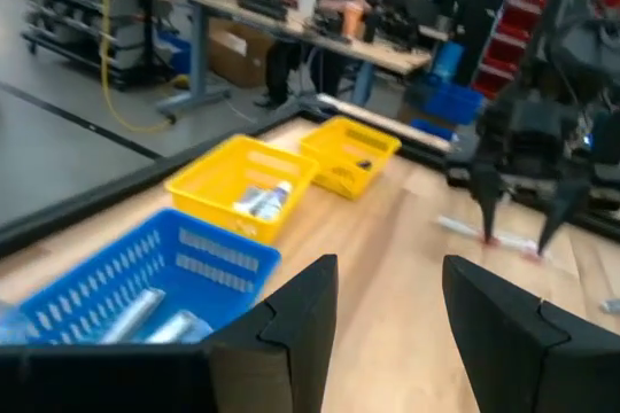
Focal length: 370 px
Q: Which direction and how far sideways to align the fingertips with the slim silvery tube at pixel (132, 317)?
A: Left 18.1 centimetres.
Q: How far up or down in the gripper frame must the TCP shift to be aligned with the slim silvery tube at pixel (132, 317)?
A: Down 11.5 centimetres.
Q: Tell me whether the jaws would still fall short of the slim silvery tube at pixel (132, 317) once pushed 9 centimetres along their axis.
A: Yep.
